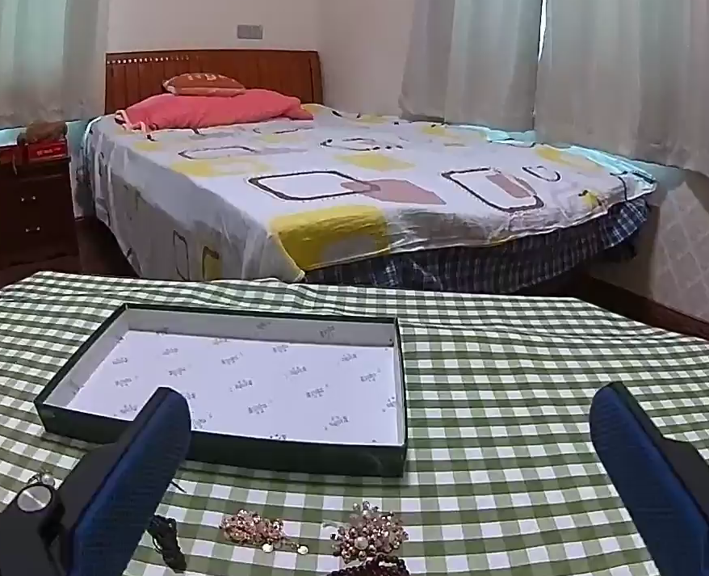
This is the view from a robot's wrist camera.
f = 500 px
Query: Depth of the surface at (630, 460) from the viewer?
Result: 0.09 m from the camera.
Query: The surface at (27, 184) is how far from the camera?
Result: The depth is 1.85 m.
Query: Tell me: the surface at (249, 132) or the surface at (419, 498), which is nearer the camera?
Result: I'd say the surface at (419, 498).
